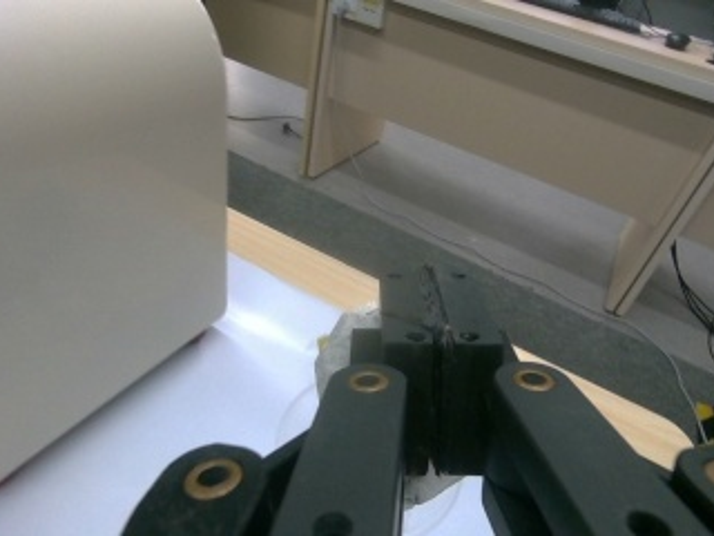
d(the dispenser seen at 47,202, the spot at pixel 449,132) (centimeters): 141.9
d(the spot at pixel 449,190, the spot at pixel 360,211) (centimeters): 44.9
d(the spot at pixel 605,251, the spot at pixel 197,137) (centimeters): 187.5
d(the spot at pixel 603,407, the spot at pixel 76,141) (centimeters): 37.1
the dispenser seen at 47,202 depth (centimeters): 18.1
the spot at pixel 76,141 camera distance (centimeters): 18.0
